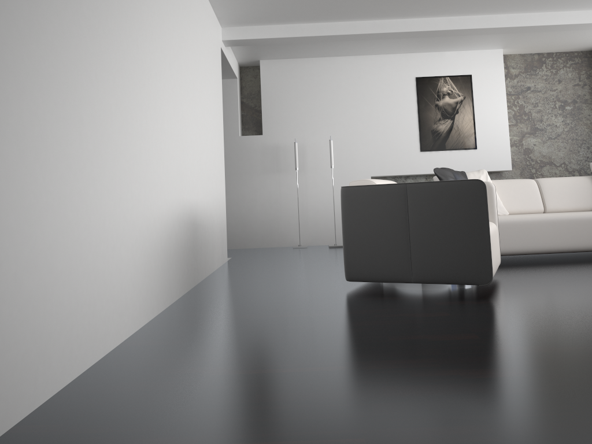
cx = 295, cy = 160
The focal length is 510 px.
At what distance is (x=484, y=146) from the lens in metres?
6.72

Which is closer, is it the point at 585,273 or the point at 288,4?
the point at 585,273

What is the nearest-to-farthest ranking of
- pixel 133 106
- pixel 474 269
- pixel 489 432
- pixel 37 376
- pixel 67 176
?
pixel 489 432 < pixel 37 376 < pixel 67 176 < pixel 133 106 < pixel 474 269

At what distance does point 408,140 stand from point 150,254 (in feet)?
15.5

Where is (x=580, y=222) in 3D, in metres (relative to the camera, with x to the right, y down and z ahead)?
(2.36, 0.51, 4.22)

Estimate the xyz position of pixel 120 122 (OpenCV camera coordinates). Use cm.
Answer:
(-79, -17, 229)

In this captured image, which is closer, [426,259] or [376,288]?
[426,259]

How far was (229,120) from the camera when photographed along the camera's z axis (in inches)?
268

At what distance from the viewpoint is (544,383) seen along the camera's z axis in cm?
152

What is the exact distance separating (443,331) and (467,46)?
17.3 feet

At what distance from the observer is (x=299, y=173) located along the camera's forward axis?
6725 millimetres

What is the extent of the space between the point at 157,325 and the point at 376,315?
1.07 meters

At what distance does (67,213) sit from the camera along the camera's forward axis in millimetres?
1741

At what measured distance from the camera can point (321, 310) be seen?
2.66m

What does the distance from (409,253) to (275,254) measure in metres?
2.85

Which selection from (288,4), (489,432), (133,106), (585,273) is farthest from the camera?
(288,4)

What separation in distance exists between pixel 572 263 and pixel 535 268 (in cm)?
43

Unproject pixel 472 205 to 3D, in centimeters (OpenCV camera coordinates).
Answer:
(102, 26, 296)

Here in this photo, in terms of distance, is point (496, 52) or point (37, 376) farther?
point (496, 52)

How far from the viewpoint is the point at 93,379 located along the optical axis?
1.72 meters

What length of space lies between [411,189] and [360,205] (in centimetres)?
34

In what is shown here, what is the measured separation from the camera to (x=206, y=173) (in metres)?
4.28

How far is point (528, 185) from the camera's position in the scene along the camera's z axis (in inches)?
193
